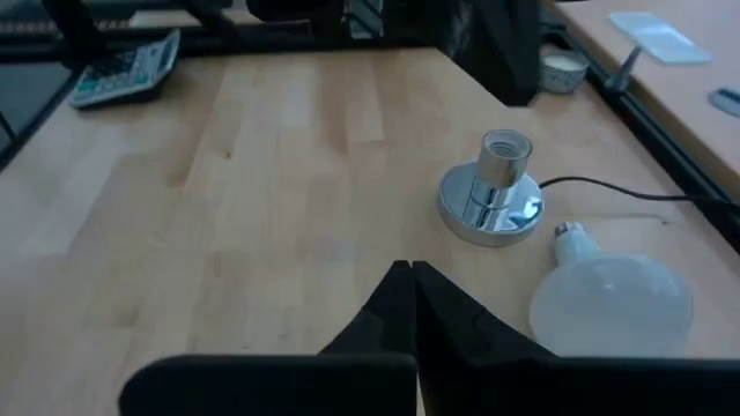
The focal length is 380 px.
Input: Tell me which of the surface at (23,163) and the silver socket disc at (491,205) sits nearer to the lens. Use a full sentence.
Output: Measured from the camera, the closer of the surface at (23,163) and the silver socket disc at (491,205) is the silver socket disc at (491,205).
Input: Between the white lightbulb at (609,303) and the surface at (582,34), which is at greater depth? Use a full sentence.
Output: Depth comparison of the white lightbulb at (609,303) and the surface at (582,34): the farther is the surface at (582,34).
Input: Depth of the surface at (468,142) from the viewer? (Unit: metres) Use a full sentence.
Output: From the viewpoint of this photo, the surface at (468,142) is 0.434 metres away.
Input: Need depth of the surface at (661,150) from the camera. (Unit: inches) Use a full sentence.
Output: Along the camera's viewing axis, the surface at (661,150) is 16.0 inches out.
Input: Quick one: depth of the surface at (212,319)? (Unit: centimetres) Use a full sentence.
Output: The estimated depth of the surface at (212,319) from the camera is 29.2 centimetres.
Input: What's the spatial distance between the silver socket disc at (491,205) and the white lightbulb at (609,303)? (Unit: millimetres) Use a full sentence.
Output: The actual distance between the silver socket disc at (491,205) and the white lightbulb at (609,303) is close to 120 millimetres.
